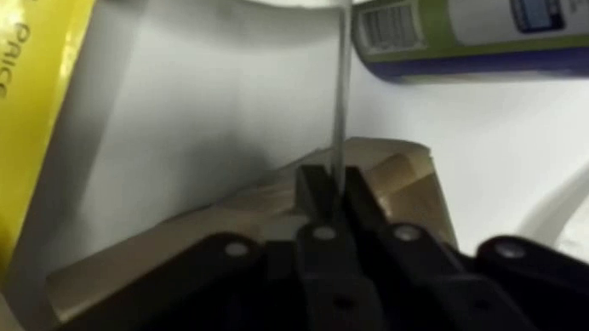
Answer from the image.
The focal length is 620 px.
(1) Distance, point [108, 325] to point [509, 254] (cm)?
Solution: 7.5
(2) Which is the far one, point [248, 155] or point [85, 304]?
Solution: point [248, 155]
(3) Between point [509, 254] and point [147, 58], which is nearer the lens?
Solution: point [509, 254]
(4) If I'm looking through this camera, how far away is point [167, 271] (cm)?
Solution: 11.1
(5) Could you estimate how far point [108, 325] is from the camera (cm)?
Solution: 9.6
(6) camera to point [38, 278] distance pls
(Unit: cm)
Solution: 18.8
